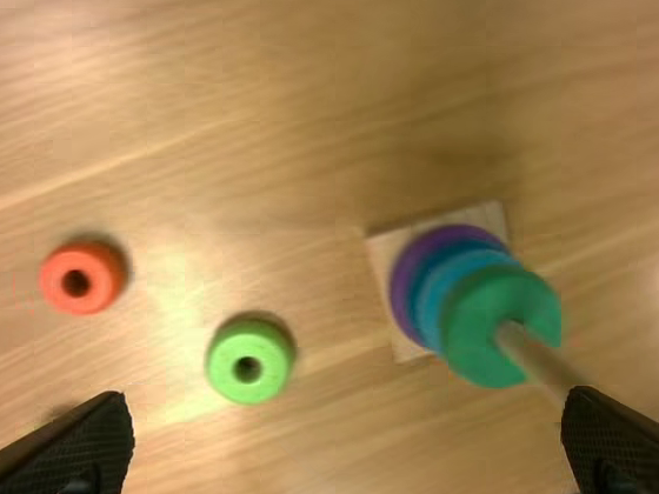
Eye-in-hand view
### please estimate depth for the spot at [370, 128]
27.6 cm

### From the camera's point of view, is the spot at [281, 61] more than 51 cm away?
nope

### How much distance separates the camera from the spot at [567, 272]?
30.8 cm

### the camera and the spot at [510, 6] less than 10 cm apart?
nope

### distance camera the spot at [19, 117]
25.7 cm

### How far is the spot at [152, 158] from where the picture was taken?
26.9 cm

